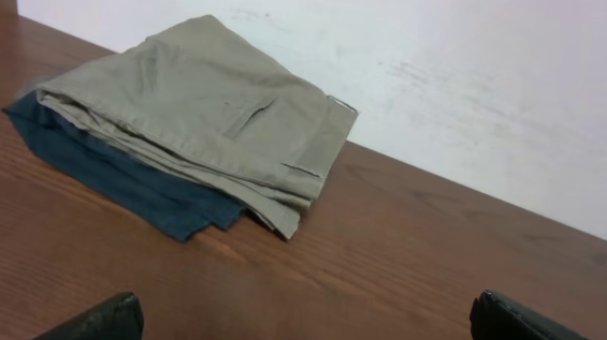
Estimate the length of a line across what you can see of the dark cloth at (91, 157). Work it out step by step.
Real span ≈ 22.3 cm
Edge pixels: (3, 110), (223, 229)
Apparent span = √((223 − 3)² + (229 − 110)²) = 250 px
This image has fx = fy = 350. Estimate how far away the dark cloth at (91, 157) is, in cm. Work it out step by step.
Depth = focal length × real span ÷ apparent span = 350 × 22.3 ÷ 250 = 31.2 cm
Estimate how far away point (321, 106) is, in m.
0.45
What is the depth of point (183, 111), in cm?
36.2
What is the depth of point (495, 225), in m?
0.53
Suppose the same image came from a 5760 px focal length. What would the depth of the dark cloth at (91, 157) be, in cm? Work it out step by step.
Depth = focal length × real span ÷ apparent span = 5760 × 22.3 ÷ 250 = 513.8 cm
